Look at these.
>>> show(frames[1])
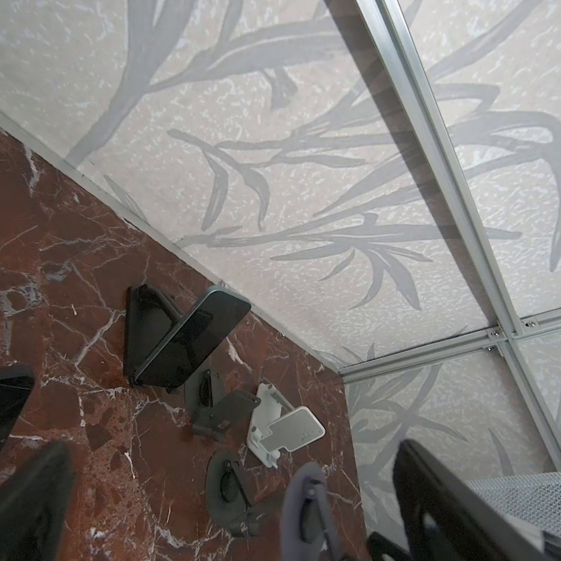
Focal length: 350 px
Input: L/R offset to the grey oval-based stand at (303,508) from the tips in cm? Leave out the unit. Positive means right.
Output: +6.4
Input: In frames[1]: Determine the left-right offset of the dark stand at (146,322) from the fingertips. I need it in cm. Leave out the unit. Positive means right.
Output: -10.9
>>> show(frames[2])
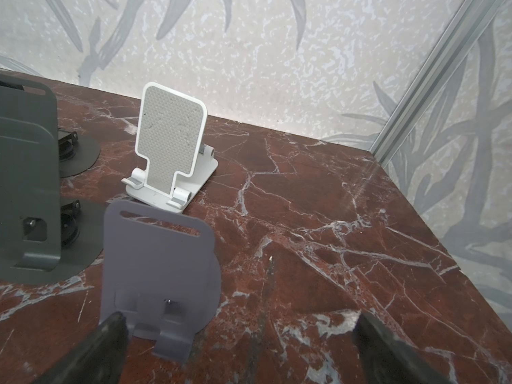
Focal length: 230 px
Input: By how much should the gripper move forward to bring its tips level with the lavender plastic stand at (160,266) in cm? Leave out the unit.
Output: 3.8
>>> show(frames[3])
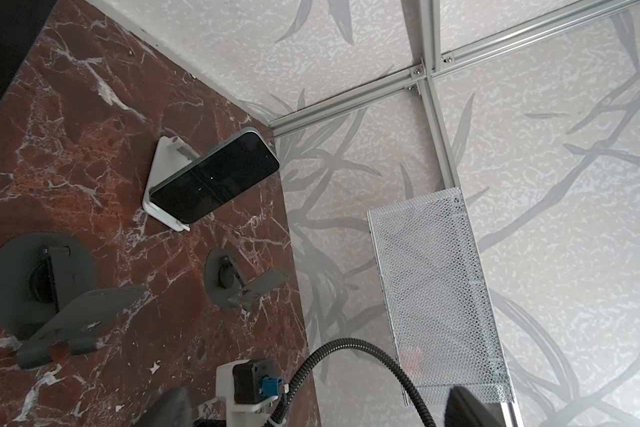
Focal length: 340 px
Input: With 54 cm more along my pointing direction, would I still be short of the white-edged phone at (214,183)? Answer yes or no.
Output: No
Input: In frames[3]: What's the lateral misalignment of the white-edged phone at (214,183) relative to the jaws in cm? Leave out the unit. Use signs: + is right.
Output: -11.9
